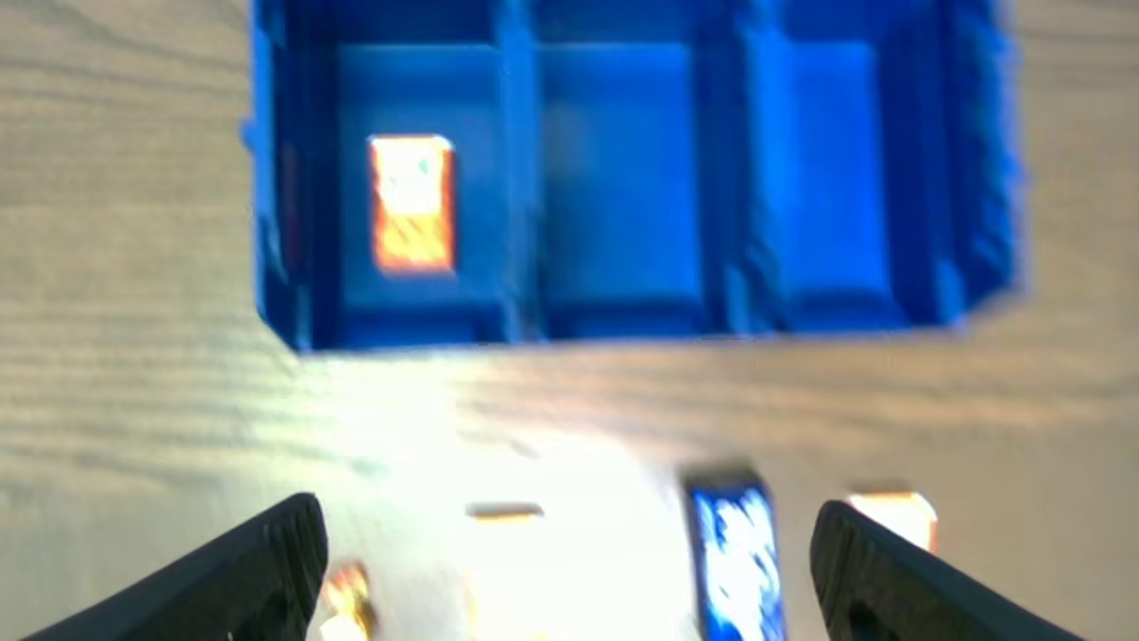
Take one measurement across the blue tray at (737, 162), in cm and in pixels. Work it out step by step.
Real size ≈ 29.5 cm
Opposite edges: (255, 175), (1017, 175)
Size in the image = 1017 - 255 = 762 px
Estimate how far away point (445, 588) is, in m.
0.281
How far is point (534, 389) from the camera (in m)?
0.291
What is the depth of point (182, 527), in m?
0.272
